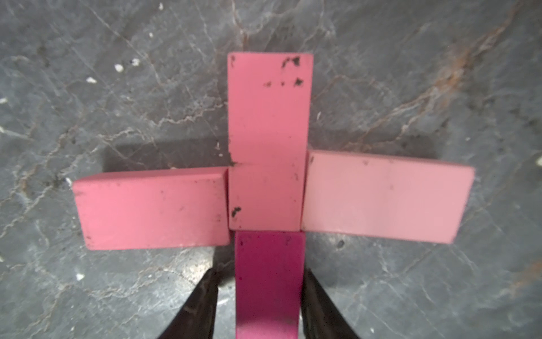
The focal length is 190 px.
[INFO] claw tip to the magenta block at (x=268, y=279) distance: 0.7 inches
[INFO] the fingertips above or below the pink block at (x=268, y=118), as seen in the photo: below
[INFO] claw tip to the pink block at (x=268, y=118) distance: 2.9 inches
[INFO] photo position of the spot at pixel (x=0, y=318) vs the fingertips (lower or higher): lower
